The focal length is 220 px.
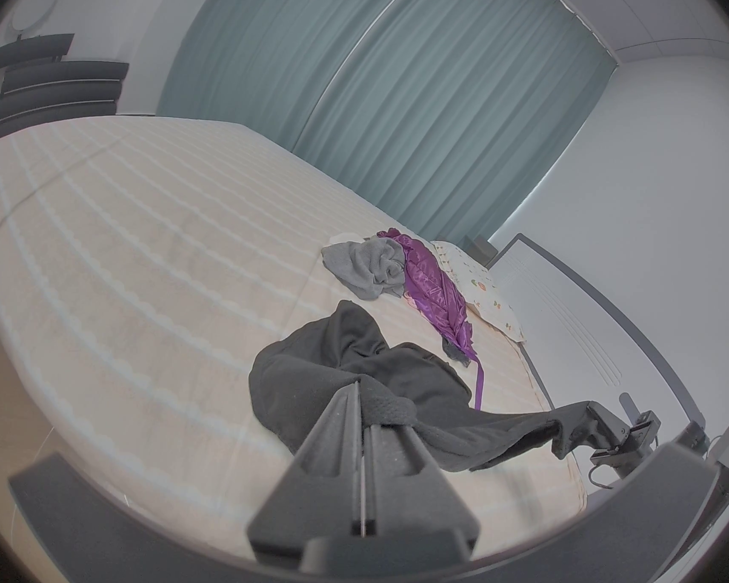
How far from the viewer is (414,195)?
153.9 centimetres

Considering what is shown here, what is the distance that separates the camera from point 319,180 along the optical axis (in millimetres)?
1048

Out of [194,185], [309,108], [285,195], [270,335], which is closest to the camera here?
[270,335]

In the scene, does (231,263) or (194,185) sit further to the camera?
(194,185)

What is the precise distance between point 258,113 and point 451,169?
1.540 m

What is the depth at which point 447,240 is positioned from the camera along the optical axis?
5.648 feet

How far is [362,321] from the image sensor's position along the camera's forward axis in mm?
372

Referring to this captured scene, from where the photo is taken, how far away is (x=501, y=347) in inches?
30.81

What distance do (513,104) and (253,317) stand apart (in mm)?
1986

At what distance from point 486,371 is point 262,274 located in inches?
24.97

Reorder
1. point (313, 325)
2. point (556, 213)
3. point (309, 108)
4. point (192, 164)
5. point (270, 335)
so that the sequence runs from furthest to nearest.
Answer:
1. point (309, 108)
2. point (556, 213)
3. point (192, 164)
4. point (313, 325)
5. point (270, 335)

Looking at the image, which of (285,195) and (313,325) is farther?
(285,195)

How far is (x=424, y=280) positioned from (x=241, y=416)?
1.722 ft

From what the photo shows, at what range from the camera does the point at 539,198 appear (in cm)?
126.4

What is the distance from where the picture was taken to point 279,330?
31.0 centimetres

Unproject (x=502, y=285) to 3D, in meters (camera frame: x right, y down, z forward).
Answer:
(0.841, -0.030, 1.212)

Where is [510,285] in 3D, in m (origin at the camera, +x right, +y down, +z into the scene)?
(0.856, -0.028, 1.158)

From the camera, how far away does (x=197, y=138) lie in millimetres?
593

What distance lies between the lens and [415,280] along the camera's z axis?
0.594 m

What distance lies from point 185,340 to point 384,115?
1.677m

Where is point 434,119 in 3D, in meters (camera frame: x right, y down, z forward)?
(0.488, -1.178, 1.224)

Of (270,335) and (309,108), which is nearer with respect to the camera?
(270,335)

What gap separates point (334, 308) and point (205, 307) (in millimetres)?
224
